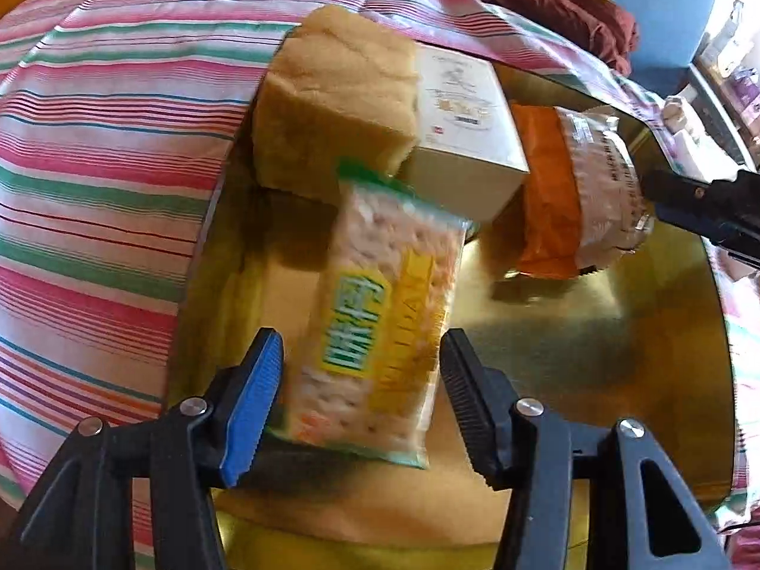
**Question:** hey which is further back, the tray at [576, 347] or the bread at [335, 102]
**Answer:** The tray

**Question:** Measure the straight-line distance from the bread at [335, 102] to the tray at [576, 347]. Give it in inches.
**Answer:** About 6.7 inches

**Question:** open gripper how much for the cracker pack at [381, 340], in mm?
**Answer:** About 44 millimetres

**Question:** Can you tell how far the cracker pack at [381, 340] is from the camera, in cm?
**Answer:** About 11.2 centimetres

